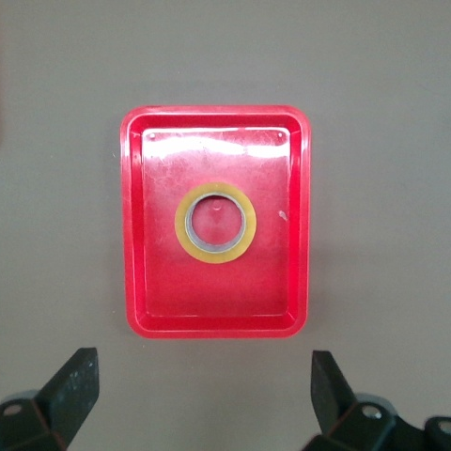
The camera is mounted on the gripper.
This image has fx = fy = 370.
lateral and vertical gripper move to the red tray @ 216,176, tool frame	left 0.9 centimetres / up 9.1 centimetres
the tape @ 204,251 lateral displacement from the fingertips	left 2.5 centimetres
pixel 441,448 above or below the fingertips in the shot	below
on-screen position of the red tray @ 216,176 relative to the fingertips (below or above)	above
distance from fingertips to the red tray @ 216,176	39.6 centimetres
